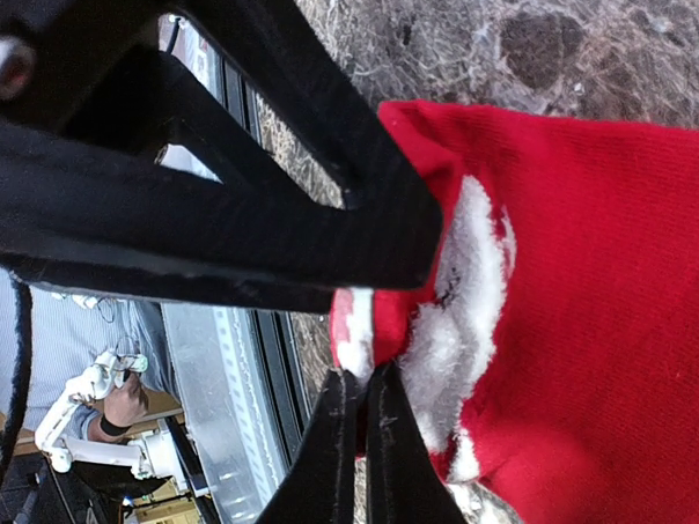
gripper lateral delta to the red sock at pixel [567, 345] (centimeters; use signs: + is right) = +3
